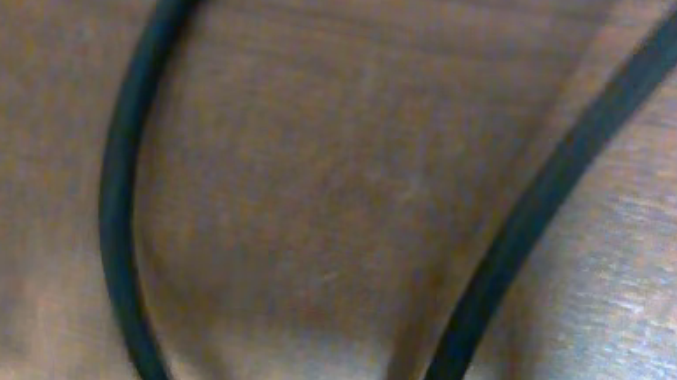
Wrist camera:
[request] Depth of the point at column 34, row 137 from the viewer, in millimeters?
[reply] Looks like 99mm.
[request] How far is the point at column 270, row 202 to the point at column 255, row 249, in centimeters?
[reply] About 0.9cm, straight-line.
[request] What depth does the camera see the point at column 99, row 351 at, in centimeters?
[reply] Its depth is about 10.2cm.
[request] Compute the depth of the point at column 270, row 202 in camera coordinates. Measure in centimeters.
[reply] It's roughly 9.9cm from the lens.
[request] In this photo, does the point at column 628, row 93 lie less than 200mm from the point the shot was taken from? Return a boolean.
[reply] True
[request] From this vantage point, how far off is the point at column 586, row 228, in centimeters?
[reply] That's 9.8cm.
